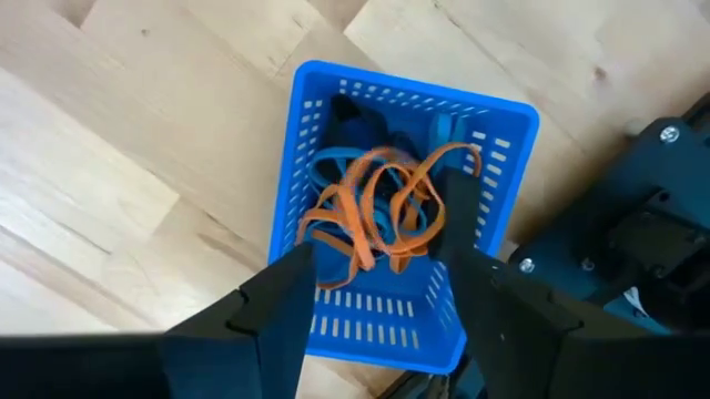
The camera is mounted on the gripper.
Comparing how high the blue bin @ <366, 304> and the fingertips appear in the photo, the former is lower.
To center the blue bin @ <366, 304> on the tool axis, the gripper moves 0.1 inches to the left and 3.8 inches down.
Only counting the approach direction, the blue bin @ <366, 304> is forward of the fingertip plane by 4.1 inches.
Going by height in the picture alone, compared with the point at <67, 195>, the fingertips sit lower.
